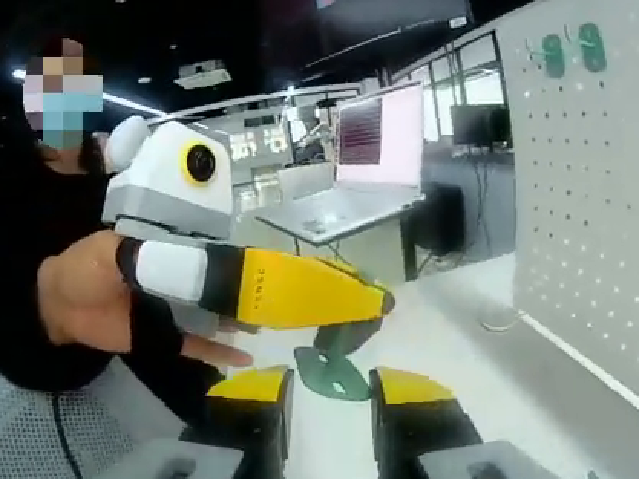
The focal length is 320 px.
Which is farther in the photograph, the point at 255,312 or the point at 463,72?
the point at 463,72

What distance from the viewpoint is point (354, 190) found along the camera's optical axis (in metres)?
0.814

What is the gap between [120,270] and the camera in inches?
5.45

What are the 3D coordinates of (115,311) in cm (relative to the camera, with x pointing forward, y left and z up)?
(16.9, 12.6, -4.7)

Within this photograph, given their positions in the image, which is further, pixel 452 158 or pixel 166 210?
pixel 452 158

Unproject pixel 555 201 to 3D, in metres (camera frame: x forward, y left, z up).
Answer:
(0.273, -0.247, 0.036)

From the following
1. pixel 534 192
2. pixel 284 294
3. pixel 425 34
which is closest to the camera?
pixel 284 294

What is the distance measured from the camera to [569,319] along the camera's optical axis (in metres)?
0.270

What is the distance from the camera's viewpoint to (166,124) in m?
0.166

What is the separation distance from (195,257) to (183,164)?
79mm

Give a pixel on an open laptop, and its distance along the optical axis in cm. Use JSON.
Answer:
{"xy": [353, 172], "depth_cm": 81.7}

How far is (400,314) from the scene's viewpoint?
1.469 feet

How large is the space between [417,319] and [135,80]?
4959 mm

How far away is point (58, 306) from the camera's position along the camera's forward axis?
15.5 centimetres

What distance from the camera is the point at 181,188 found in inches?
6.65

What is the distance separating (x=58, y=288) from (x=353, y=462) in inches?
10.12

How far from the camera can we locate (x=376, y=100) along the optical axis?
2.323 ft

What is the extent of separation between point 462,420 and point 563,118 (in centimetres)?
30.2
